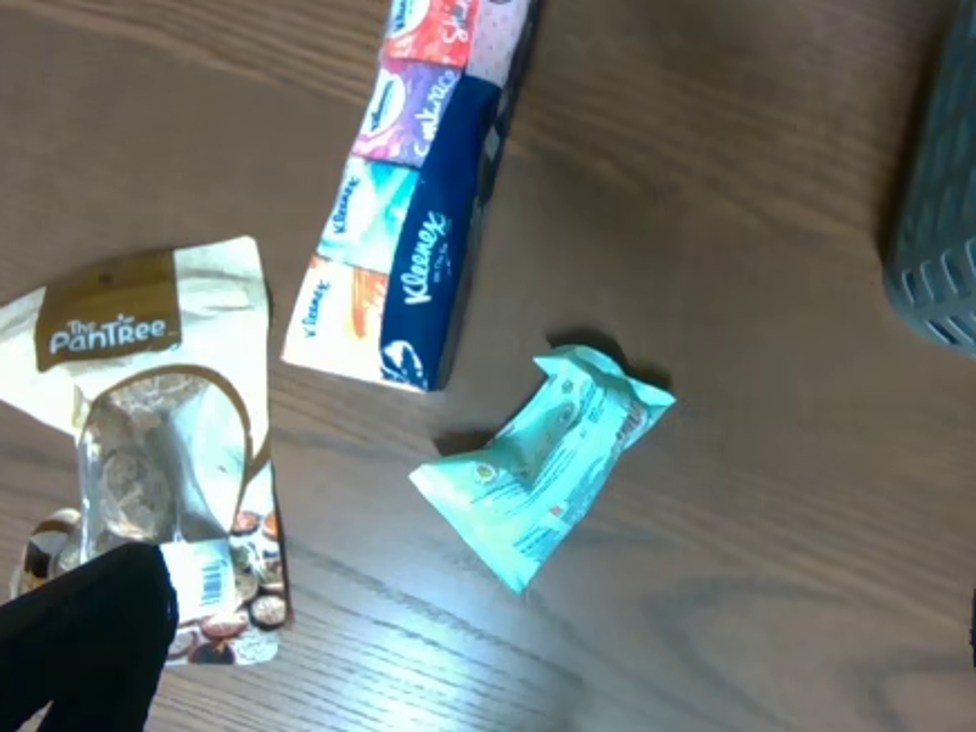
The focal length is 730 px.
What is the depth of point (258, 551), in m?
0.386
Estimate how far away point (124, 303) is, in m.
0.377
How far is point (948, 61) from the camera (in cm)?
37.4
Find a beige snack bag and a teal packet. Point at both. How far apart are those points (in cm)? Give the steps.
Beige snack bag: at (124, 352), depth ≈ 36.3 cm
Teal packet: at (513, 493), depth ≈ 34.9 cm
Offset across the image ≈ 20.7 cm
Depth offset = 36.3 - 34.9 = 1.4 cm
Total distance = √(offset across the image² + depth offset²) = √(20.7² + 1.4²) = 20.7 cm
